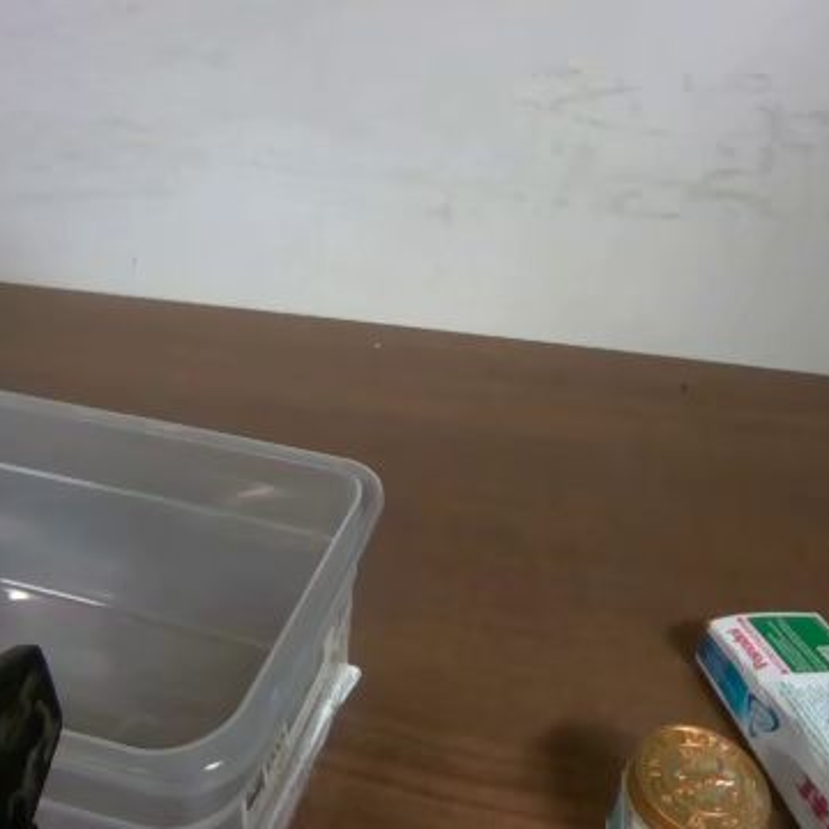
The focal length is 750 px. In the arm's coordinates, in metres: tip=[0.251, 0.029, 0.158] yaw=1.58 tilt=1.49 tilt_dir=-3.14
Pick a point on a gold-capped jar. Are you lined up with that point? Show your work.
Gold-capped jar: pixel (694, 786)
Where the gripper would land if it went straight down: below the picture
Error right in the picture ≈ 0.090 m
Error up in the picture ≈ 0.072 m
Picture right, in the arm's axes = (cos(yaw), sin(yaw)) = (cos(1.58), sin(1.58)) = (-0.009, 1.000)
Picture up, in the arm's axes = (-sin(yaw), cos(yaw)) = (-1.000, -0.009)
Move = error right * picture right + error up * picture up = 0.090 * (-0.009, 1.000) + 0.072 * (-1.000, -0.009) = (-0.073, 0.089) m
Target = tip + move = (0.251, 0.029) + (-0.073, 0.089) = (0.178, 0.118) m
Length of the move = sqrt((-0.073)^2 + 0.089^2) = 0.115 m
Lined up (within 0.02 m)? 0.115 >= 0.02, so no
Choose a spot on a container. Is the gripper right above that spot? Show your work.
Container: pixel (132, 542)
Where the gripper would land if it went straight down: below the picture
Error right in the picture ≈ -0.110 m
Error up in the picture ≈ 0.176 m
Picture right, in the arm's axes = (cos(yaw), sin(yaw)) = (cos(1.58), sin(1.58)) = (-0.009, 1.000)
Picture up, in the arm's axes = (-sin(yaw), cos(yaw)) = (-1.000, -0.009)
Move = error right * picture right + error up * picture up = -0.110 * (-0.009, 1.000) + 0.176 * (-1.000, -0.009) = (-0.175, -0.112) m
Target = tip + move = (0.251, 0.029) + (-0.175, -0.112) = (0.076, -0.083) m
Length of the move = sqrt((-0.175)^2 + (-0.112)^2) = 0.208 m
Lined up (within 0.02 m)? 0.208 >= 0.02, so no
